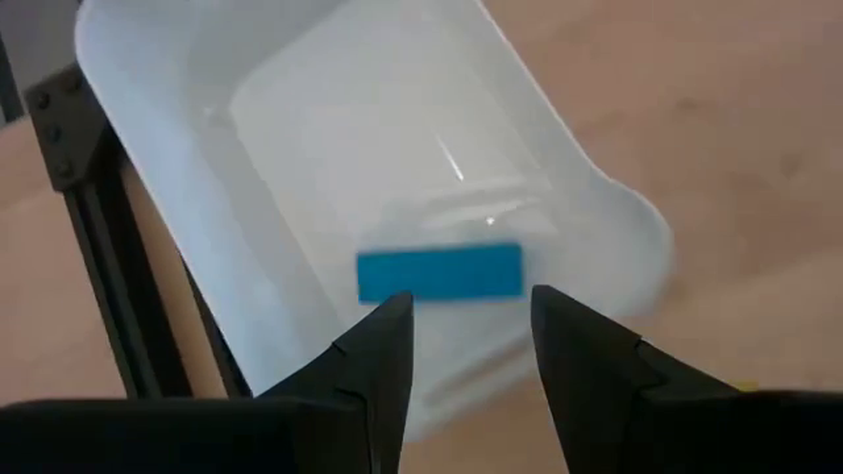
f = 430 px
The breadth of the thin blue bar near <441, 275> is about 0.9 in.
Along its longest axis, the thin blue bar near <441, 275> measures 2.9 in.
